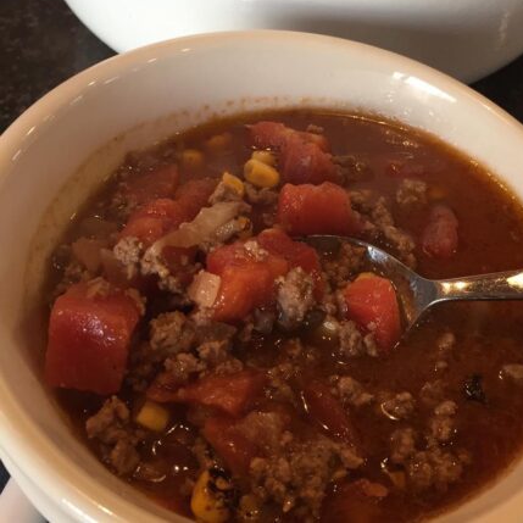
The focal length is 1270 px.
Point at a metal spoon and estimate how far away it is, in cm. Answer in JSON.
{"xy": [501, 284], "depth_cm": 30.8}
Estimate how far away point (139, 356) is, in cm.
30.5
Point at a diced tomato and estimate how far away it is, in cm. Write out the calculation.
Pixel: (90, 338)
Endpoints: (77, 388), (104, 281)
Apparent span = sqrt((104 - 77)^2 + (388 - 281)^2) = 110 px
Real span: about 2.6 cm
Depth = focal length * real span / apparent span = 1270 * 2.6 / 110 = 30.0 cm
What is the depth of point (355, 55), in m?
0.356
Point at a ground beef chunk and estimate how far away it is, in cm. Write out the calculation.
Pixel: (301, 473)
Endpoints: (252, 491), (355, 452)
Apparent span = sqrt((355 - 252)^2 + (491 - 452)^2) = 110 px
Real span: about 2.5 cm
Depth = focal length * real span / apparent span = 1270 * 2.5 / 110 = 28.9 cm
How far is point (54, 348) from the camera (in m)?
0.297
